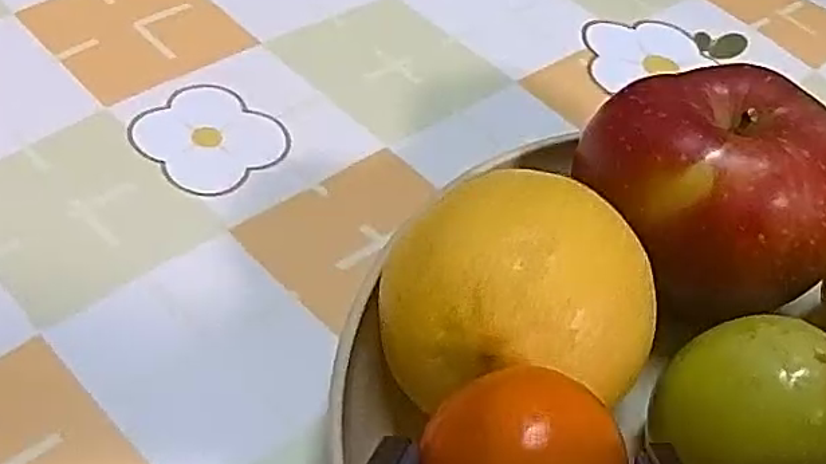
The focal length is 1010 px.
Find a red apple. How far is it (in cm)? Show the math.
Position in the image: (720, 187)
Opposite edges: (658, 75), (802, 294)
Size in the image = √((802 - 658)² + (294 - 75)²) = 262 px
Actual size ≈ 6.1 cm
Depth = focal length × actual size / size in the image = 1010 × 6.1 / 262 = 23.5 cm
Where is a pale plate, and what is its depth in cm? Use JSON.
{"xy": [356, 394], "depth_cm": 19.1}
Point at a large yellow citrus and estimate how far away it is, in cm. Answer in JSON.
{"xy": [516, 287], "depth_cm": 18.2}
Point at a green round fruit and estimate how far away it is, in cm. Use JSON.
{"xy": [758, 404], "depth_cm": 19.0}
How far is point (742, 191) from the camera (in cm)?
21.6
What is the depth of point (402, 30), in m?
0.315
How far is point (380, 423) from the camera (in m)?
0.190
